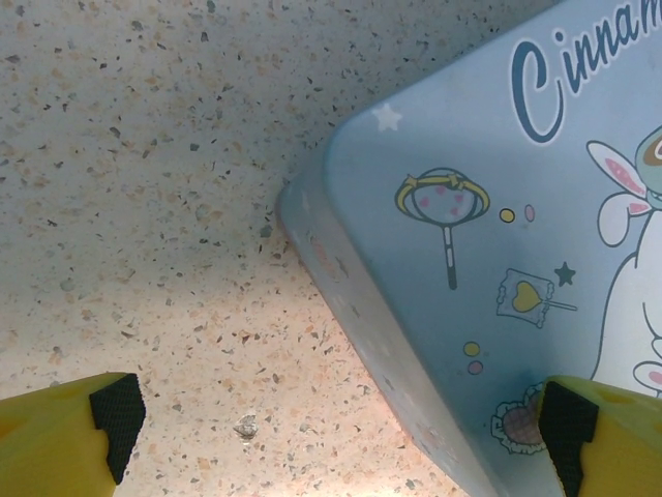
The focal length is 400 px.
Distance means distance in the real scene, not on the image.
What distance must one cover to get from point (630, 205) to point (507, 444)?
0.219ft

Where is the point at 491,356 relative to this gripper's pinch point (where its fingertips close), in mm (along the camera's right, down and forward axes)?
(34, -10, -4)

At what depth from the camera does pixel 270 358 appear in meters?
0.148

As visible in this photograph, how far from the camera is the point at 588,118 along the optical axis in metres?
0.097

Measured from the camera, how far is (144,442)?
136mm

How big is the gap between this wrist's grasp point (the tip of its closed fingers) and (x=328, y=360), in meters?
0.062

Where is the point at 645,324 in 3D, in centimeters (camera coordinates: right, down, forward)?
(8.1, 2.0, 10.3)

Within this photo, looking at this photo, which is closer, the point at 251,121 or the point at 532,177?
the point at 532,177

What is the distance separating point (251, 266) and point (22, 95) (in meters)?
0.091

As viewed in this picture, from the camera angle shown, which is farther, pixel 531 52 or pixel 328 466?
pixel 328 466

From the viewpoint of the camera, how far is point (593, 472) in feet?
0.246

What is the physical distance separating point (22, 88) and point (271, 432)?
0.143 meters

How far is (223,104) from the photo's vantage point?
0.146m

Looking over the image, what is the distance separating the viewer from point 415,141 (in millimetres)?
83

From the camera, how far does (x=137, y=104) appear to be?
0.450 feet

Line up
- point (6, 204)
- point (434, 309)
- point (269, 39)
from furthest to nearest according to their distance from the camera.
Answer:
point (269, 39)
point (6, 204)
point (434, 309)

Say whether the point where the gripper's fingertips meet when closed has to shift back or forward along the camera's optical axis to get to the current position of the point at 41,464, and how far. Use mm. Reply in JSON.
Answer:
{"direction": "back", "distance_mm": 28}

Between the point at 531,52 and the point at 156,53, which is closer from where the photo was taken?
the point at 531,52

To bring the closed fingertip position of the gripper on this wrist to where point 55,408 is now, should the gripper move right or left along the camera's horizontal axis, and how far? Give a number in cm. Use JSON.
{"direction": "left", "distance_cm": 5.2}

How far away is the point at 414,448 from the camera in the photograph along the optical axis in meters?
0.164

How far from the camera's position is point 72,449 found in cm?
7.2

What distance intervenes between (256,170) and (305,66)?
0.149ft

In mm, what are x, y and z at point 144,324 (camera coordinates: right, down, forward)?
(-64, 26, 136)

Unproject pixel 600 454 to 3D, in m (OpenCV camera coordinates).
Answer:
(0.049, 0.038, 0.073)

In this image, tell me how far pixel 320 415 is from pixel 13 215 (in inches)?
4.90

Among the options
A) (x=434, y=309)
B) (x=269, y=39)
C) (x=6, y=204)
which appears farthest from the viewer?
(x=269, y=39)
